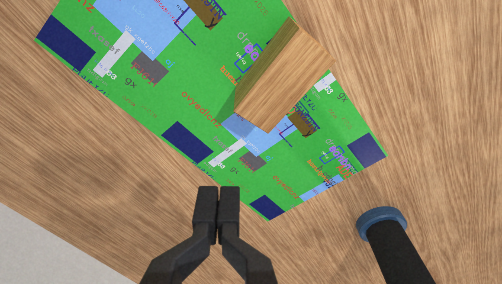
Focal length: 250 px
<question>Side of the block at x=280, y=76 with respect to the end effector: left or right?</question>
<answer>right</answer>
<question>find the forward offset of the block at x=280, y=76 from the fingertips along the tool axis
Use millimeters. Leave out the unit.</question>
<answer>155</answer>
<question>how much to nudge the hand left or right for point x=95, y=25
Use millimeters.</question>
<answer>left by 157</answer>
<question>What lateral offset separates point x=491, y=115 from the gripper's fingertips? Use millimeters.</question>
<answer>right by 377</answer>
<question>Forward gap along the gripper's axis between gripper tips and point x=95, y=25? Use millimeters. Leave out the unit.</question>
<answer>231</answer>
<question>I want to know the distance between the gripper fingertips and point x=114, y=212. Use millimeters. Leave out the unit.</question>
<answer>437</answer>
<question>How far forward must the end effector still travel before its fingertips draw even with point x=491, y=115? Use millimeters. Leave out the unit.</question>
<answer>226</answer>
